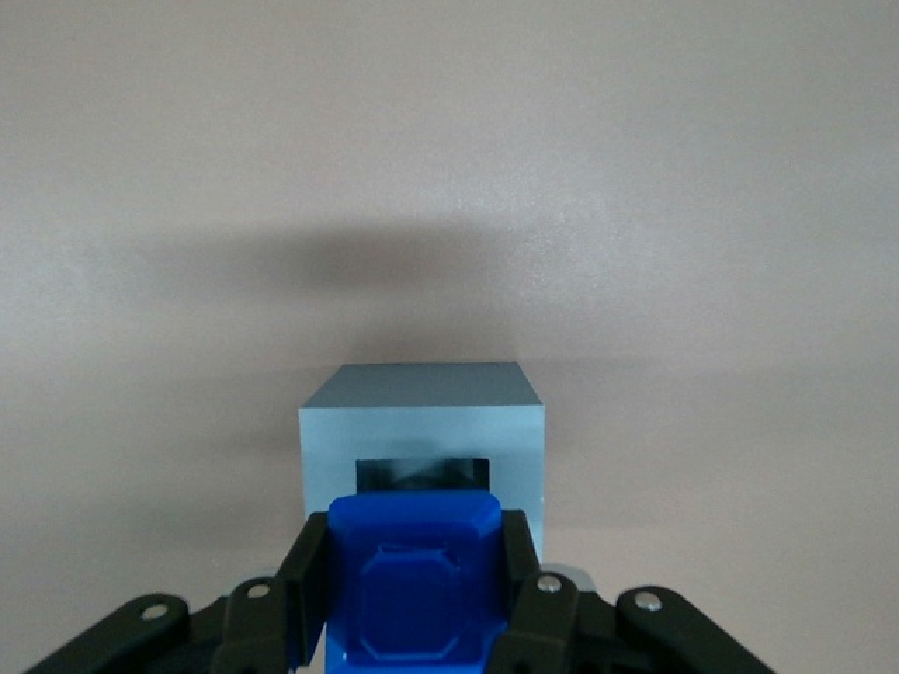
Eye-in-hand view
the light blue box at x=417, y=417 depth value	8 inches
